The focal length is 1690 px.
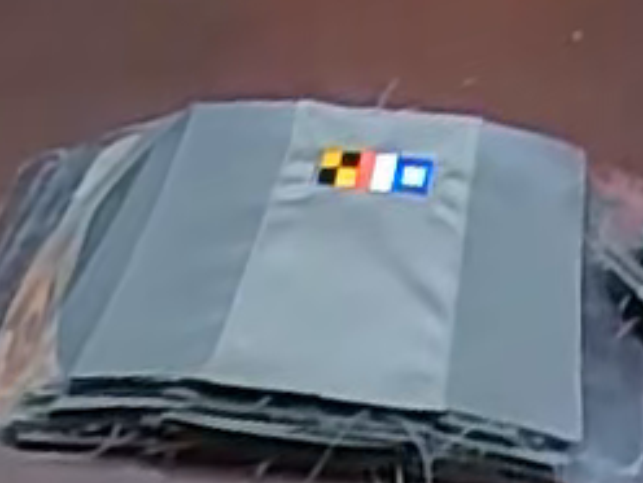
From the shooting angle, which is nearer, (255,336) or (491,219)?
(255,336)

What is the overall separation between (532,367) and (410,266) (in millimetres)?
77

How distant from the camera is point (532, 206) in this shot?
69.0 cm

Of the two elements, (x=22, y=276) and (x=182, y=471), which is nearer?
(x=182, y=471)

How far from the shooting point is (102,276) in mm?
638

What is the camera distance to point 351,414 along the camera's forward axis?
565 mm

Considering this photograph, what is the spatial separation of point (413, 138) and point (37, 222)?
0.538ft

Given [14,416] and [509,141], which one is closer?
[14,416]

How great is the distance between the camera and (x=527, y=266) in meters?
0.642

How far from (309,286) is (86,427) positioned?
10.5 centimetres

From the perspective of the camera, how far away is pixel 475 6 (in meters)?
1.169

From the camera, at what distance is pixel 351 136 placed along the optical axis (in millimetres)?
728

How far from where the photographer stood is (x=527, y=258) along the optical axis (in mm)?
645

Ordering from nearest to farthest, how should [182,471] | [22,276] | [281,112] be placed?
[182,471], [22,276], [281,112]

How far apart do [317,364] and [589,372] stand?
103 mm

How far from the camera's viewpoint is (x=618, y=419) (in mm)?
590

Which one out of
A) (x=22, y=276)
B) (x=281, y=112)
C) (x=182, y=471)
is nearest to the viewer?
(x=182, y=471)

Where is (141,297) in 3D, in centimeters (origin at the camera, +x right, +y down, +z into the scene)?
(-6.5, 2.0, 61.3)

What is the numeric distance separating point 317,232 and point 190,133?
0.090 m

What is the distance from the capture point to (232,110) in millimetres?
743

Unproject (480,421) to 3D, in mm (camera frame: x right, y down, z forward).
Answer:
(53, 60, 565)

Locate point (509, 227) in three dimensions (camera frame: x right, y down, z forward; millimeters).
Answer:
(75, -6, 673)

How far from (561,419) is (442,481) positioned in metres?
0.047
